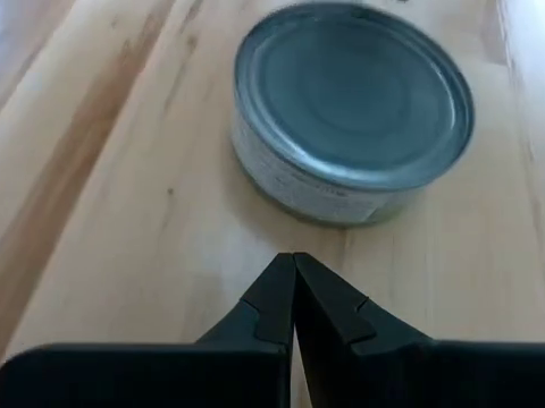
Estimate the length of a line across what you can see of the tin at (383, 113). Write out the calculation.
Actual size ≈ 8.3 cm
Edge pixels: (234, 111), (473, 115)
Size in the image = √((473 − 234)² + (115 − 111)²) = 239 px
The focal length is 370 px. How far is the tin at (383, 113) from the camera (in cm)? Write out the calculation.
Distance from the camera = focal length × actual size ÷ size in the image = 370 × 8.3 ÷ 239 = 12.8 cm
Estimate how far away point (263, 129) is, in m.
0.116
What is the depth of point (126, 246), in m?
0.126
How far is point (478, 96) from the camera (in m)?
0.180
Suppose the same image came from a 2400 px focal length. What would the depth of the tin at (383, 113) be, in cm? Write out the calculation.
Distance from the camera = focal length × actual size ÷ size in the image = 2400 × 8.3 ÷ 239 = 83.3 cm
